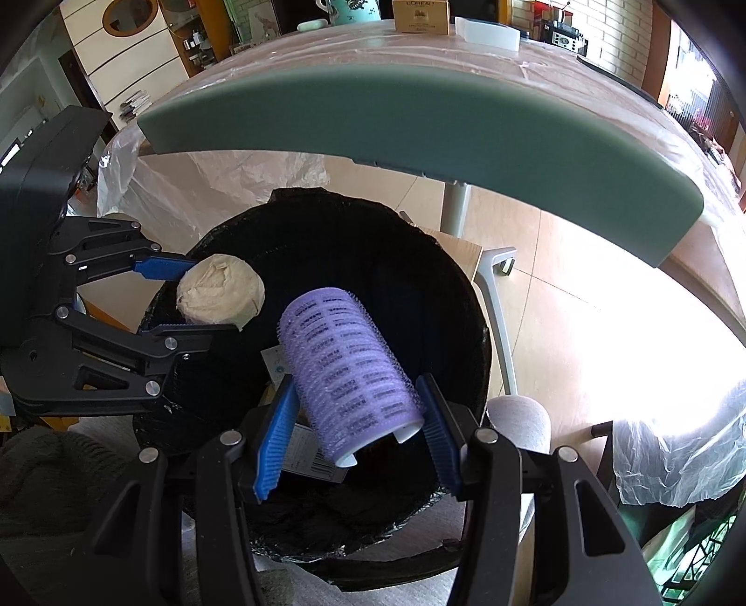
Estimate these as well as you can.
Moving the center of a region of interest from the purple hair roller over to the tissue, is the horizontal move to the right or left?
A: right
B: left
B
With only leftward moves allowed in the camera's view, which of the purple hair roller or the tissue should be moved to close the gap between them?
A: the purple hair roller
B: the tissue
A
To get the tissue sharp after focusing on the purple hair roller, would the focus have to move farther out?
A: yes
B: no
A
